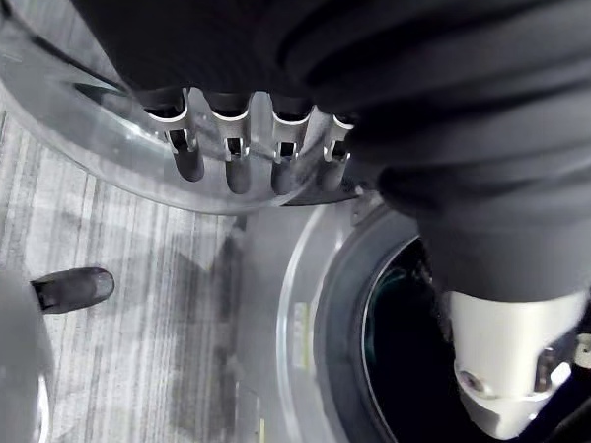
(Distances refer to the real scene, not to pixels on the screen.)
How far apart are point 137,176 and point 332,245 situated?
0.271m

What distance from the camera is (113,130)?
0.192m

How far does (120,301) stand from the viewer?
0.541 m

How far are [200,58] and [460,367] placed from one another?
0.104 m

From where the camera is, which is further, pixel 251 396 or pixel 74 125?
pixel 251 396

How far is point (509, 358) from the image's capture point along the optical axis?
2.92 inches

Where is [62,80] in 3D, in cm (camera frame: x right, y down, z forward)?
(-13.6, -8.2, 17.9)

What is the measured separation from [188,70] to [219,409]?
0.663m

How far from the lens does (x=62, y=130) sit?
17.3cm

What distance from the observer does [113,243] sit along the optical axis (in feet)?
1.806

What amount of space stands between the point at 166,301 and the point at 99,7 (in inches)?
23.59

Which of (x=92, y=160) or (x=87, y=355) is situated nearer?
(x=92, y=160)

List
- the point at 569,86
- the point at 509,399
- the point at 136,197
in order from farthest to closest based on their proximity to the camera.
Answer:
the point at 136,197 → the point at 509,399 → the point at 569,86

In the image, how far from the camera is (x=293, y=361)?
46.0 centimetres

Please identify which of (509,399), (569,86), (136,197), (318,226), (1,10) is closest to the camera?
(569,86)

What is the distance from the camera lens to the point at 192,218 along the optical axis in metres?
0.634

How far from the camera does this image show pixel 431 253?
0.075 meters

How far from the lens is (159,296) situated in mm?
573

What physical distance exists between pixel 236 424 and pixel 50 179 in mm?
570

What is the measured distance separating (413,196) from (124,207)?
61.1cm

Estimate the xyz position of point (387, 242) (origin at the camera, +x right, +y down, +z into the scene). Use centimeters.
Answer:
(11.2, 2.5, 36.2)

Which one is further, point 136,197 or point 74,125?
point 136,197

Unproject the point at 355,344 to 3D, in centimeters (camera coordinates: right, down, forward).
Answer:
(8.0, 16.3, 38.9)
